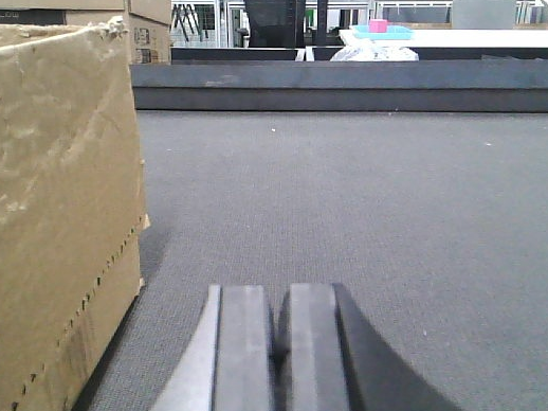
How far does the spot at pixel [116, 185] lie from the point of view of this shot? Measure in meters.
Answer: Approximately 0.359 m.
How far does the spot at pixel [119, 317] lie from the point of view of this shot? Measure in meters.
Answer: Approximately 0.341 m.
How far does the spot at pixel [443, 148] lie from the point of view of this shot? Measure in meters.
Answer: Approximately 0.733 m.
How far does the spot at pixel [542, 264] lie from the point of view of this shot? Measure in meters.
Answer: Approximately 0.449 m.
How far does the spot at pixel [475, 357] lie from the point of view of this shot? Measure in meters.
Answer: Approximately 0.343 m.
